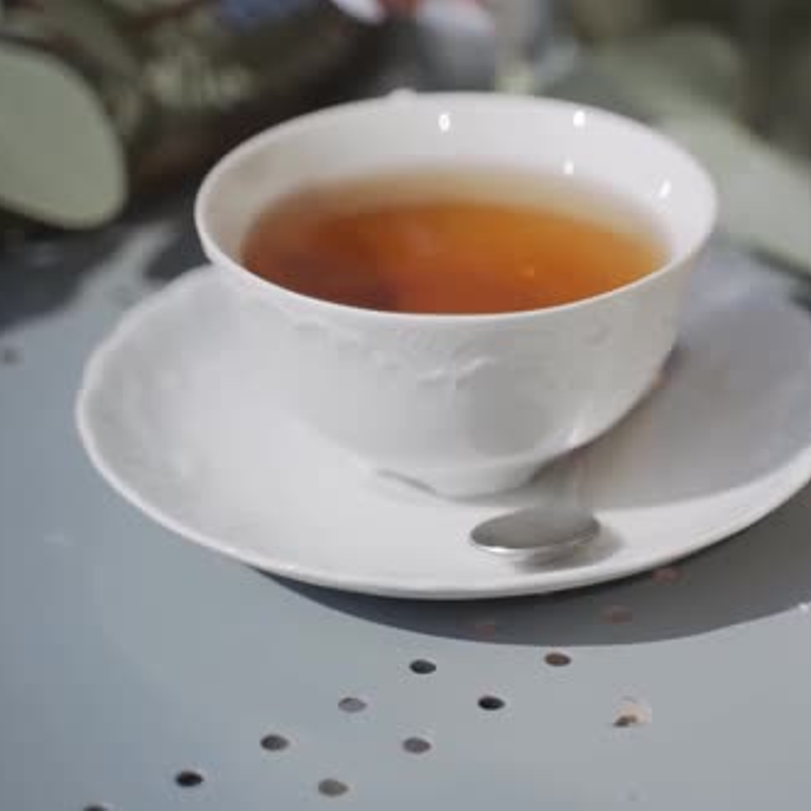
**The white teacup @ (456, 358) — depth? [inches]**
It's roughly 16.2 in from the lens.

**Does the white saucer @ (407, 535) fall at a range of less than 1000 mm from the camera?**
yep

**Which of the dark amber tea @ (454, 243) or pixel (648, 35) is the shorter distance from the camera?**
The dark amber tea @ (454, 243) is nearer.

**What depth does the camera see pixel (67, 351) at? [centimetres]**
Close to 49.7 cm.

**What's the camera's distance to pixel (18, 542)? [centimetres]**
About 43.5 cm.

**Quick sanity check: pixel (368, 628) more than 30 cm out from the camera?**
yep

